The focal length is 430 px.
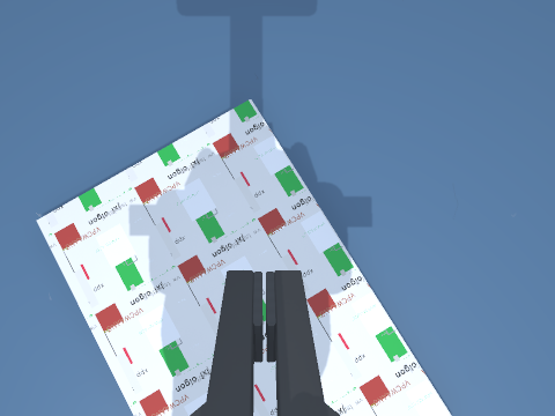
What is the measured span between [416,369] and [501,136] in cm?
15.3

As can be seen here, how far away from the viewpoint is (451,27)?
0.29 meters

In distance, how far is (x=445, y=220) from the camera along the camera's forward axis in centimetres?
26.9

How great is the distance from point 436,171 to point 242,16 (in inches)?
6.44

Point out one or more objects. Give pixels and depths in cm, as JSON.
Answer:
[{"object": "book", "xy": [179, 255], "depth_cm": 24.9}]

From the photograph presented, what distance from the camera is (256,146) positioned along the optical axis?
26.2 cm

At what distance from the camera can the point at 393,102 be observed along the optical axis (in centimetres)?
28.1

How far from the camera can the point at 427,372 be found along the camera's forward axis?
252 millimetres

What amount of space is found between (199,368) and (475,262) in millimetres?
174

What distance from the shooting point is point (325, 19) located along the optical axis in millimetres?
290

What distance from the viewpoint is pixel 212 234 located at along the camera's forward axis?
0.25 m

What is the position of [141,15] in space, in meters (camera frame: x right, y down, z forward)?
(-0.093, -0.132, 0.286)

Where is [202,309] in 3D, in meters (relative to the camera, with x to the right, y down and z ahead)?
(-0.043, 0.059, 0.244)

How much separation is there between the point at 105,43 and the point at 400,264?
0.24 m

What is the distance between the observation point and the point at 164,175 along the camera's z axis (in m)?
0.26
